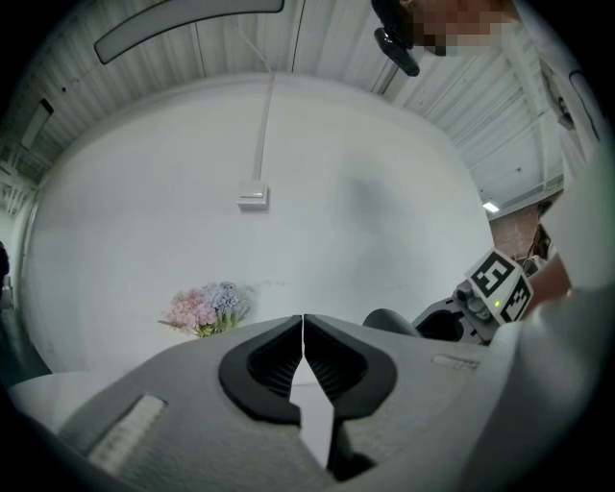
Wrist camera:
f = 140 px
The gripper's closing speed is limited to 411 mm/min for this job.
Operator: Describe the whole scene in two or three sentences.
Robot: A fisheye camera looks over a gripper with black jaws toward a plain white wall, with pink and bluish flowers at the lower left. A small white box is fixed to the wall with a pale strip running up from it, and a ribbed white ceiling is overhead. On the right is a device carrying black-and-white square markers, and part of a person with a blurred-out face shows at the top.
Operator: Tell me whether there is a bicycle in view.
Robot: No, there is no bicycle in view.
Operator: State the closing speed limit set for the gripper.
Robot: The gripper's closing speed limit is 411 mm/min.
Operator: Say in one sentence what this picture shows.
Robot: A wide-angle view past a gripper's black jaws shows a white wall with a bunch of pink and bluish flowers near its lower left.
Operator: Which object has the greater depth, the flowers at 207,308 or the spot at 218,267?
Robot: spot at 218,267
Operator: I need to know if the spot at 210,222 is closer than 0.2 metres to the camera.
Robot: No
